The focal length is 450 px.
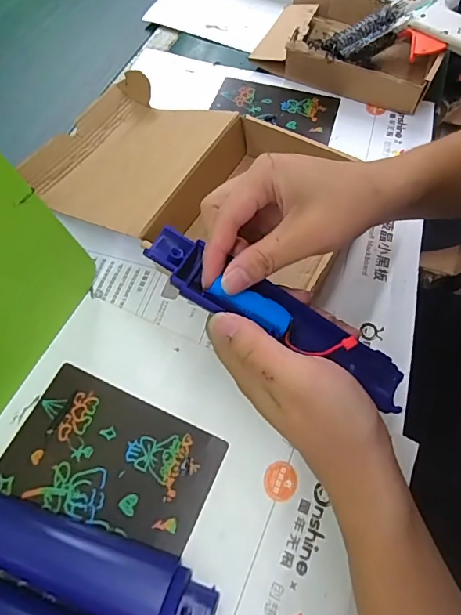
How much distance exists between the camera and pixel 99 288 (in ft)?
1.376

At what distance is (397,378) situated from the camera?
0.930 ft

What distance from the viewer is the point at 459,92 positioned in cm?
86.2

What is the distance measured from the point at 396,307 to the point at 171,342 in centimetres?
19.0

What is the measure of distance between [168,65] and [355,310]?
0.368 metres

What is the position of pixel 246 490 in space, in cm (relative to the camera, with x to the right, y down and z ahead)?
(1.6, 11.5, 35.6)

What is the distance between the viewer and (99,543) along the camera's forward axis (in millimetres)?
350

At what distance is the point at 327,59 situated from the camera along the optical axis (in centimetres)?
43.0

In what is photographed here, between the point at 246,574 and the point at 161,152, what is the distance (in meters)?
0.336

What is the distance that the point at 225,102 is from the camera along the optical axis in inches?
19.21

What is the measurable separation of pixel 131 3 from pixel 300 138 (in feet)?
1.320

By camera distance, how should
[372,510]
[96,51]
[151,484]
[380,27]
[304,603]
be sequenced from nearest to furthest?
[372,510] < [304,603] < [151,484] < [380,27] < [96,51]

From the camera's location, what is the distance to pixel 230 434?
1.210 feet

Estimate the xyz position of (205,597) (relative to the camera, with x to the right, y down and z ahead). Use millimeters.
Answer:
(-9, 164, 337)

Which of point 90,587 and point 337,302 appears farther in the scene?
point 337,302

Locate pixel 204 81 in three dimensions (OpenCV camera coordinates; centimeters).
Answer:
(-3.2, -28.1, 51.3)

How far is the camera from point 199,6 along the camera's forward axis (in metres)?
0.538

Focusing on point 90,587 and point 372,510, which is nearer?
point 372,510

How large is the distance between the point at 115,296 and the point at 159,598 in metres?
0.206

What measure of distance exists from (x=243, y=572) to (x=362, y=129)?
39.6 cm

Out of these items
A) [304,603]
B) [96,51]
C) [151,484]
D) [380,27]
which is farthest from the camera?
[96,51]

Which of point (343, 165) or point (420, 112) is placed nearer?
point (343, 165)

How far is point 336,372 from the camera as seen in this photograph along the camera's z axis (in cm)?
24.2
